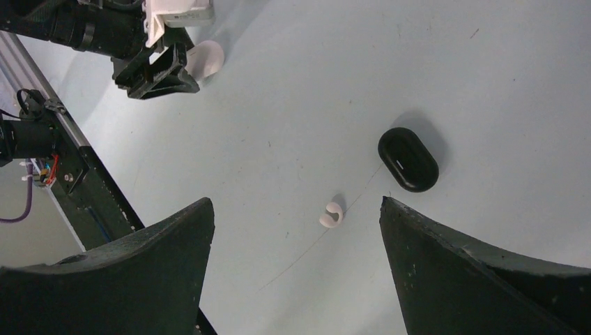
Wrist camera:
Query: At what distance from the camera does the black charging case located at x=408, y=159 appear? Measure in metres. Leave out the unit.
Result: 0.278
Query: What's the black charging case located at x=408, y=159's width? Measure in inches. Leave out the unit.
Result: 1.5
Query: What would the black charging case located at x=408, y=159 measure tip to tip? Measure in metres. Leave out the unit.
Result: 0.067
